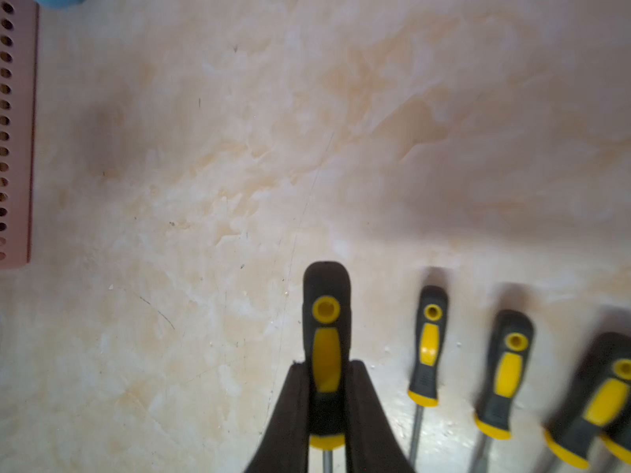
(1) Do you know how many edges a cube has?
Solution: A cube has 12 edges.
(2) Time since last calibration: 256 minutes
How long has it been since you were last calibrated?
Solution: It has been 256 minutes since my last calibration.
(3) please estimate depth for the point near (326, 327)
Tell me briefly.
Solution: 8.1 cm or so.
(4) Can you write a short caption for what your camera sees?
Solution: A gripper hovers over a row of black-and-yellow handled tools on a marbled surface.
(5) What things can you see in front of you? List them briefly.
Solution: Black-and-yellow handled tools, a pink perforated object, a blue object's edge, gripper fingers
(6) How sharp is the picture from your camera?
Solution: Slightly soft, blurrier toward the lower right
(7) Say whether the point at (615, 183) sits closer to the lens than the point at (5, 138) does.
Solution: Yep
